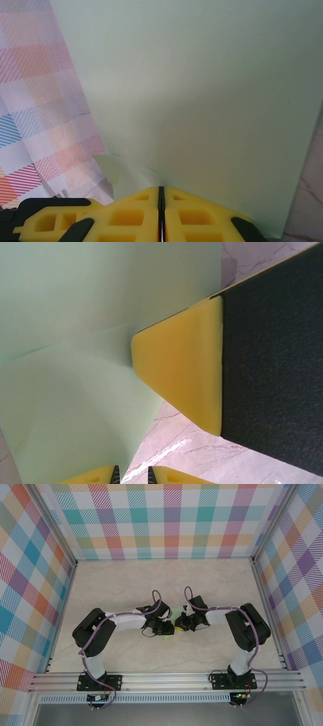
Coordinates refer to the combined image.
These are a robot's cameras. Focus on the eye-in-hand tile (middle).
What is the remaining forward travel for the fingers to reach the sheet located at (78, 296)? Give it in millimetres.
About 13 mm, forward only.
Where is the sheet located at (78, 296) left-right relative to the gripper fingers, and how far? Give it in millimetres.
About 17 mm left.
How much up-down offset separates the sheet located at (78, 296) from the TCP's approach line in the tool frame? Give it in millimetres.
63 mm up in the tool frame.
